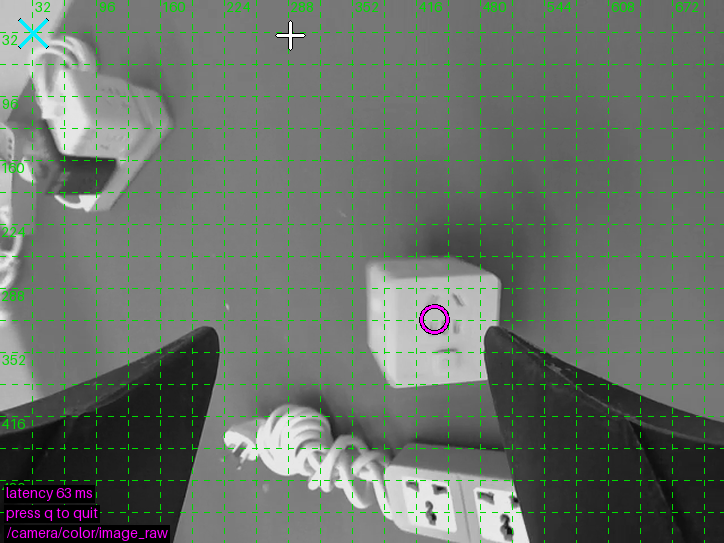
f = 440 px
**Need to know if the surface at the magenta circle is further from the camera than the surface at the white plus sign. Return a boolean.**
False

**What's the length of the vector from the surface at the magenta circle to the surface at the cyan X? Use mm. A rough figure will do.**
615

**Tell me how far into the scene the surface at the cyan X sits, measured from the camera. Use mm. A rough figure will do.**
529

